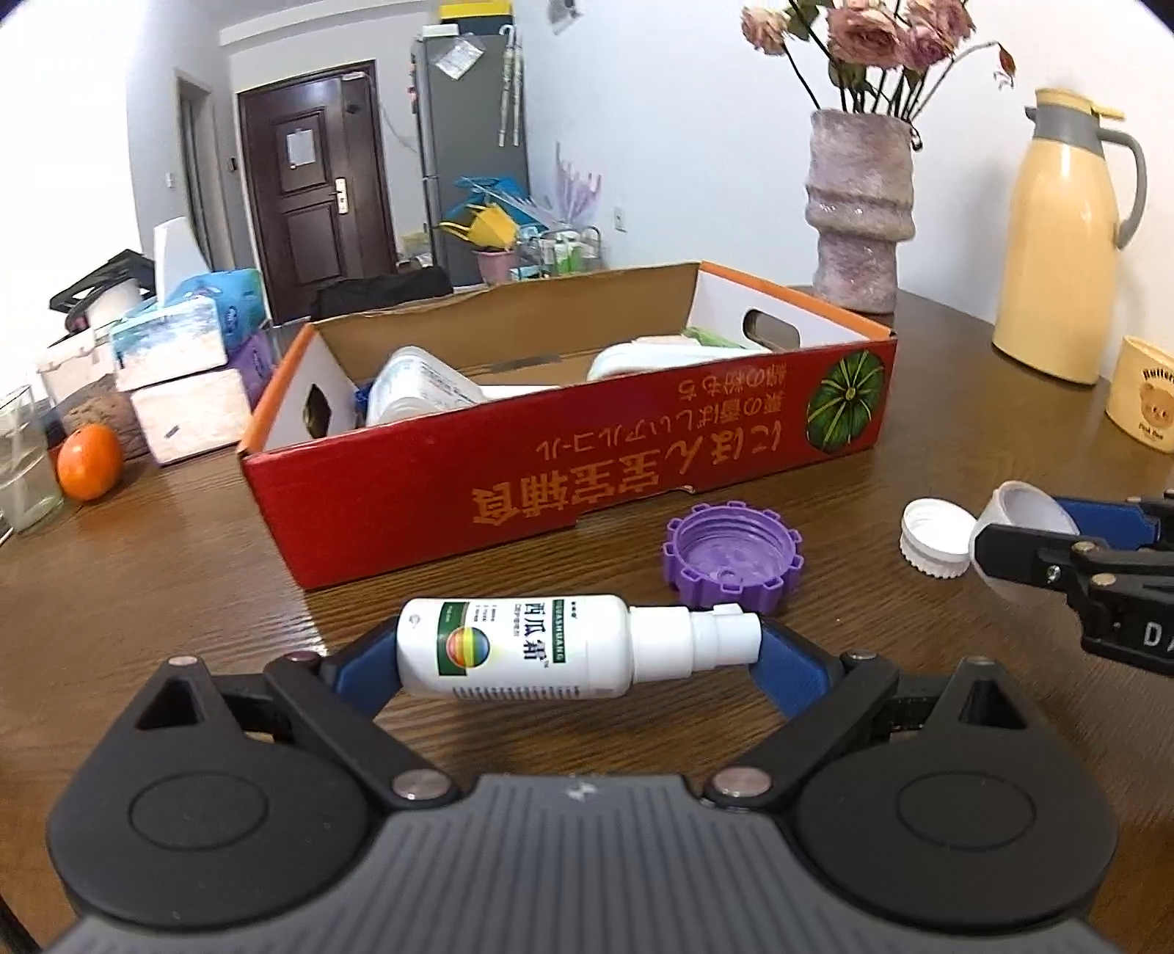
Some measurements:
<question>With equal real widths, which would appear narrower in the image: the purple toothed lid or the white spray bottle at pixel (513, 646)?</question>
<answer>The purple toothed lid.</answer>
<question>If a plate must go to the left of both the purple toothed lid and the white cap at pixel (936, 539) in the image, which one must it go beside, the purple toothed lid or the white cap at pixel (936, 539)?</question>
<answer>The purple toothed lid.</answer>
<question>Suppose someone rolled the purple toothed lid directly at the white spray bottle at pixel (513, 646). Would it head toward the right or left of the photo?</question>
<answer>Left.</answer>
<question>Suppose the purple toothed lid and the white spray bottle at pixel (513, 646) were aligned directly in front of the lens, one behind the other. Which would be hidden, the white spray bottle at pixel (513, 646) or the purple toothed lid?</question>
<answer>The purple toothed lid.</answer>
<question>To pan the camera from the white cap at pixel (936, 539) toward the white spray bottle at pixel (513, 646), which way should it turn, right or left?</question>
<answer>Left.</answer>
